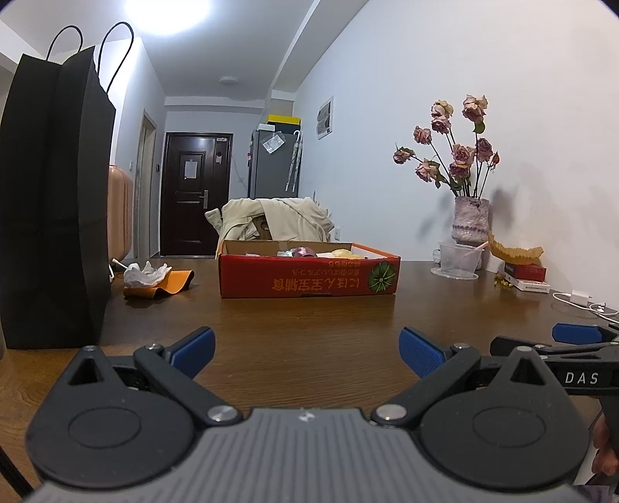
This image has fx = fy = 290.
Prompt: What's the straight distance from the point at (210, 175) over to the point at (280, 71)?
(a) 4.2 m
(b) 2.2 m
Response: (b) 2.2 m

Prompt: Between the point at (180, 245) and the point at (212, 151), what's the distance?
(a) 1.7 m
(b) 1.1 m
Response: (a) 1.7 m

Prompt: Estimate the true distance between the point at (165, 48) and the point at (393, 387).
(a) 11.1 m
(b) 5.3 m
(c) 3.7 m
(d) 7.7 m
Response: (c) 3.7 m

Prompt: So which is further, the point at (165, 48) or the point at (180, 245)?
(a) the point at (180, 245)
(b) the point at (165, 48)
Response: (a) the point at (180, 245)

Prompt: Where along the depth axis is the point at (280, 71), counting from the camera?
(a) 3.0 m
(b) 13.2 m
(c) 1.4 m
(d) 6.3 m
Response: (a) 3.0 m

